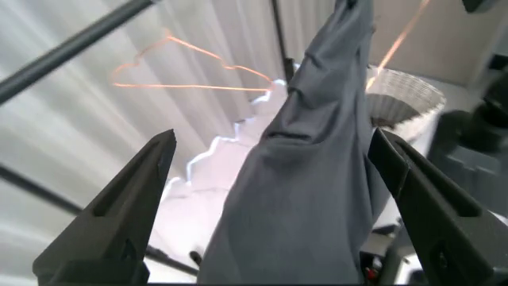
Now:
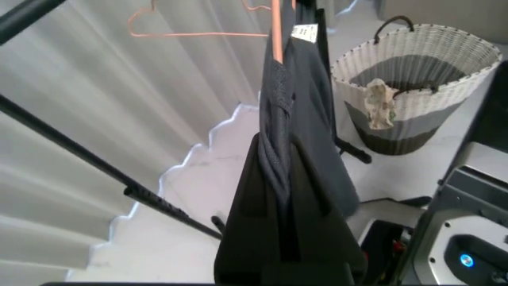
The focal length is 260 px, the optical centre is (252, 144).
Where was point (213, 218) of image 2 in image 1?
[191, 253]
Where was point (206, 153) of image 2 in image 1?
[184, 185]
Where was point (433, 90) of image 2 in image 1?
[391, 128]
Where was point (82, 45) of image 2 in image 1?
[60, 87]
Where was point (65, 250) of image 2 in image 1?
out of view
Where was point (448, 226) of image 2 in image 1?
[406, 261]
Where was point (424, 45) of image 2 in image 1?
[383, 86]
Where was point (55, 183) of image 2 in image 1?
[22, 227]
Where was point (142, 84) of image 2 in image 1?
[120, 122]
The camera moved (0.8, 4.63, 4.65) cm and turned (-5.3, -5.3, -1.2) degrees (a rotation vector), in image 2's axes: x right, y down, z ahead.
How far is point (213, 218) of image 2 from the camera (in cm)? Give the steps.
Match in image 1: (191, 253)
Lens distortion: small
Without the rotation = (191, 253) rotated by (5.3, 5.3, 1.2) degrees = (216, 223)
Parallax in y = 223 - 218 = 5 px, too small to triangulate
Depth by eye: about 130.8 cm
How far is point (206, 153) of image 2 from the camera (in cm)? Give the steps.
Match in image 1: (184, 185)
Lens distortion: small
Without the rotation = (184, 185) rotated by (5.3, 5.3, 1.2) degrees = (209, 159)
Parallax in y = 159 - 153 = 6 px, too small to triangulate
Depth by eye: about 158.3 cm
